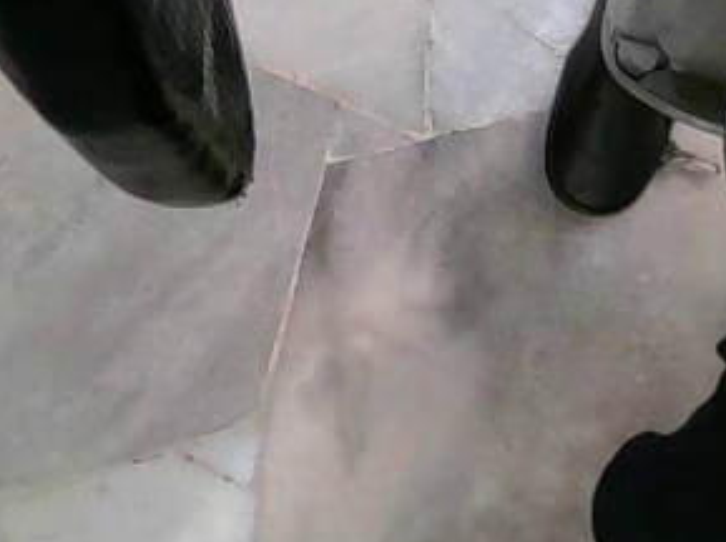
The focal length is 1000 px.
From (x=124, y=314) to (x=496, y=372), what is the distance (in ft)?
0.772

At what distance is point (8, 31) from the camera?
0.069 metres

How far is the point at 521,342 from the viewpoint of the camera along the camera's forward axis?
2.008 ft

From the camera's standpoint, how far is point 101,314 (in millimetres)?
648

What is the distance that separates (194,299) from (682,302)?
0.990 ft

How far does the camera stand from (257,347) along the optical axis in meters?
0.637

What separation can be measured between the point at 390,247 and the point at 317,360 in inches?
3.32

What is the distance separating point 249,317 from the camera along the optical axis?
0.636m

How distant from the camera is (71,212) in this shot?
2.121 feet

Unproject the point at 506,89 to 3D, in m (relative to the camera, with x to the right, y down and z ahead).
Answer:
(0.087, -0.110, 0.605)

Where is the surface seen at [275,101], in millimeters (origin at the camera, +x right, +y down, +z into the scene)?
(-53, -103, 624)

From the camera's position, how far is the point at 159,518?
0.653 m

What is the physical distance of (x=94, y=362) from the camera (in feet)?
2.136

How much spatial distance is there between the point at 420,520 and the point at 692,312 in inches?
8.45

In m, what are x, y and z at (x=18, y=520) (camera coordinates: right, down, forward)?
(-0.219, 0.161, 0.665)

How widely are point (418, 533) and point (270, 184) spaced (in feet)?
0.782

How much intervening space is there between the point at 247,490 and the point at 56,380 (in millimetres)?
139

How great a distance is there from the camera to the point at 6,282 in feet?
2.145
